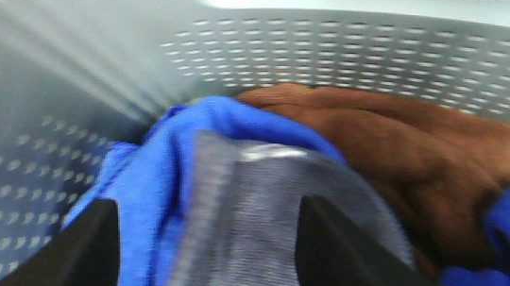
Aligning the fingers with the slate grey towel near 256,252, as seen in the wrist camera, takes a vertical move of 0.050 metres down.
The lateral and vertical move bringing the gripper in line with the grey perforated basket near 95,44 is 0.042 metres to the left and 0.031 metres up.
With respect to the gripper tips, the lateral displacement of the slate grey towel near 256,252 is 0.021 metres to the right.
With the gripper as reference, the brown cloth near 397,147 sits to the right.
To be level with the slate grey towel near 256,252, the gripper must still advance 0.055 metres.
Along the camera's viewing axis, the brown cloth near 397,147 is 0.217 metres out.
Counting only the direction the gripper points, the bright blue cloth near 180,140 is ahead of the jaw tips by 0.084 metres.
